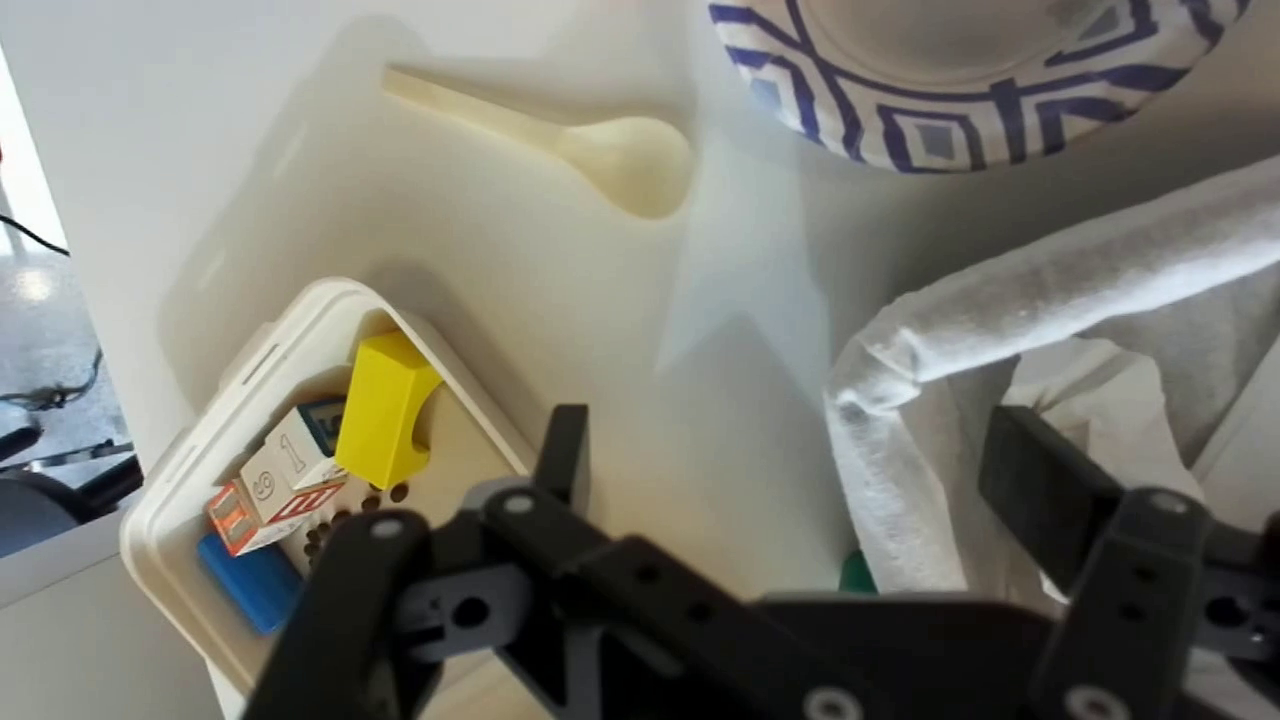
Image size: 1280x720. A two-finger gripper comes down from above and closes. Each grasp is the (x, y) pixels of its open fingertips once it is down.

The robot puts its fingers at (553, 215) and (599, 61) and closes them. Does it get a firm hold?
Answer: Yes

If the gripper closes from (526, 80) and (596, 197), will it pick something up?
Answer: No

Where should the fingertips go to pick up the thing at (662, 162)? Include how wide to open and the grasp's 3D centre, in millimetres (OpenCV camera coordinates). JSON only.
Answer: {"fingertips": [[562, 193], [595, 88]], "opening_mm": 42, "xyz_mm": [-26, -86, 284]}

